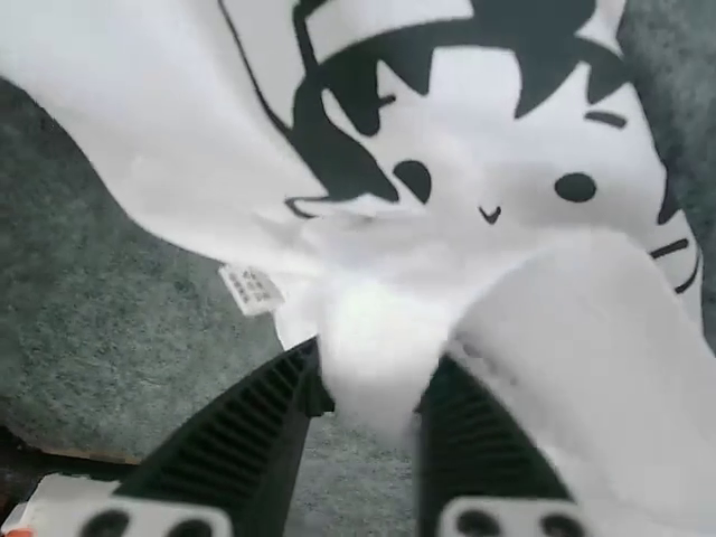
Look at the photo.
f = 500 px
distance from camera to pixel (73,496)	23.3 centimetres
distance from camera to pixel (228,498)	8.1 centimetres
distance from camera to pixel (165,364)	19.3 centimetres
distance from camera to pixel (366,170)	13.3 centimetres
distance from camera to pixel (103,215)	15.9 centimetres
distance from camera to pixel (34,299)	18.1 centimetres
